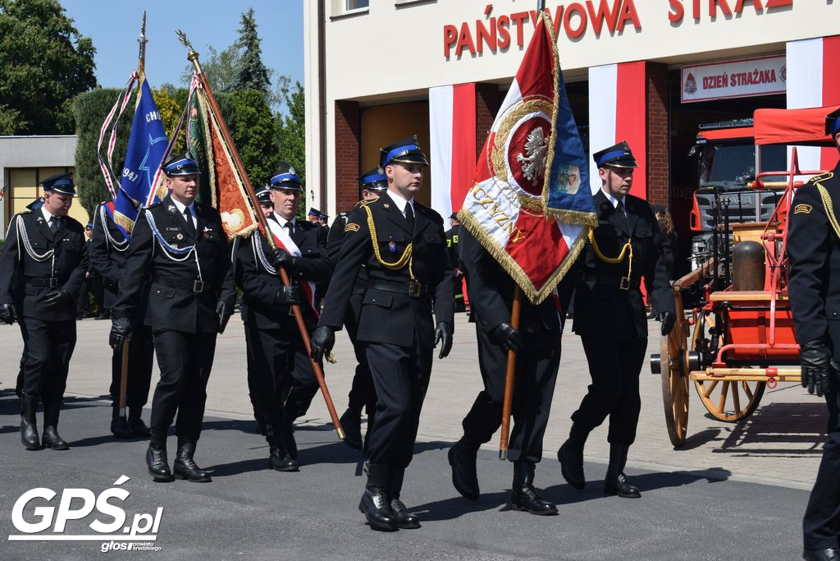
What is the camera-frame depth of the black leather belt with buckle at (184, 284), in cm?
818.8
